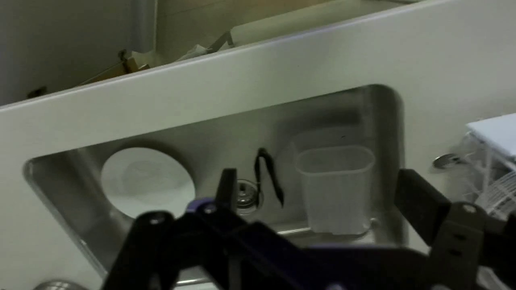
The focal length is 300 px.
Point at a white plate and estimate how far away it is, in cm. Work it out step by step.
Location: (147, 181)
Edges: (101, 184), (191, 179)
Size in the image = √((191 − 101)² + (184 − 179)²) = 90 px
Physical size ≈ 23.6 cm
Depth = focal length × physical size ÷ size in the image = 300 × 23.6 ÷ 90 = 78.7 cm
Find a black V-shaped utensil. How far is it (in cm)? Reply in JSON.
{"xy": [263, 154], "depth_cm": 70.4}
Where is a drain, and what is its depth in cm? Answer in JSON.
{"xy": [244, 195], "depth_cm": 76.8}
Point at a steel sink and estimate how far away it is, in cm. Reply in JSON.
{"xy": [229, 135], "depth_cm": 68.2}
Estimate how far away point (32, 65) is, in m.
0.705
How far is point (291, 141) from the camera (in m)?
0.684
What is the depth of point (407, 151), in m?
0.533
